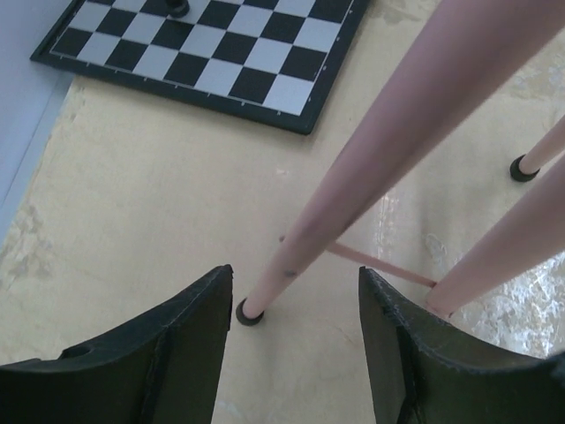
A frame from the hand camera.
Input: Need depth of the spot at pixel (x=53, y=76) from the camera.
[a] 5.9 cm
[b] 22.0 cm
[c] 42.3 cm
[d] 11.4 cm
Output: [c]
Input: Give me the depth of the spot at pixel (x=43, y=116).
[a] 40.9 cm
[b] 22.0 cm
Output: [a]
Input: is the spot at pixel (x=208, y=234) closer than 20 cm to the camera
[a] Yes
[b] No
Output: [b]
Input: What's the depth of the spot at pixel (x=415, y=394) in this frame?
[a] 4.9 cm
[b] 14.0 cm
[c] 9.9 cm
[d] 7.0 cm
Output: [d]
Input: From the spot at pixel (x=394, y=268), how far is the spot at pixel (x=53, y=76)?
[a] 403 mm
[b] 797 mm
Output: [a]
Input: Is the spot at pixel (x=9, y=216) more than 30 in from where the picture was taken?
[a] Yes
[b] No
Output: [b]
